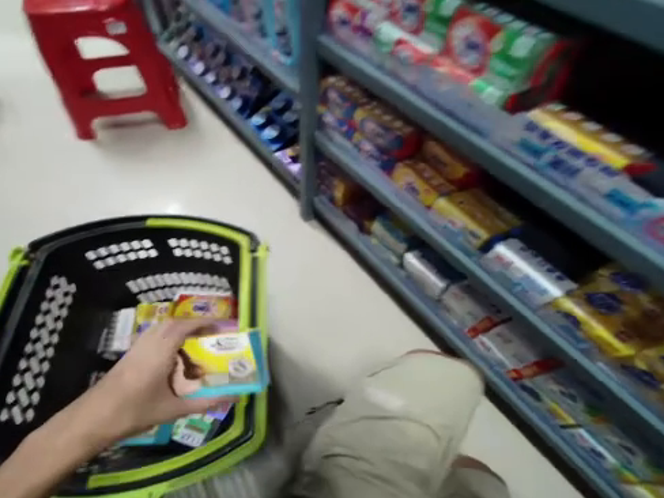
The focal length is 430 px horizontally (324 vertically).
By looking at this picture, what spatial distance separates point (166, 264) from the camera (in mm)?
783

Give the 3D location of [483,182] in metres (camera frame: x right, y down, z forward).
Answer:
(0.220, -0.129, 0.656)

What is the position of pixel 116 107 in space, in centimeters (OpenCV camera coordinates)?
(-69.3, -59.7, 133.1)

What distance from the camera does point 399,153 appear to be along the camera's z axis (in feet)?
2.347

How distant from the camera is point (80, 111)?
4.186 ft

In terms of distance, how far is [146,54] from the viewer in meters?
1.237

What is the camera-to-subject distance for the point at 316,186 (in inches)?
40.09

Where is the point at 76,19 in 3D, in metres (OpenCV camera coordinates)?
(-0.673, -0.794, 1.092)

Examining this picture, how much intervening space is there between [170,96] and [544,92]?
47.29 inches

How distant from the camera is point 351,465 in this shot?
0.464 meters

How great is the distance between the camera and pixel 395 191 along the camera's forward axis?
28.74 inches

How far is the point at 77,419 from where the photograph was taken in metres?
0.305

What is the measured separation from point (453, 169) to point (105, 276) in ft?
2.100

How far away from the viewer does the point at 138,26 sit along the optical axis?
1.228 m
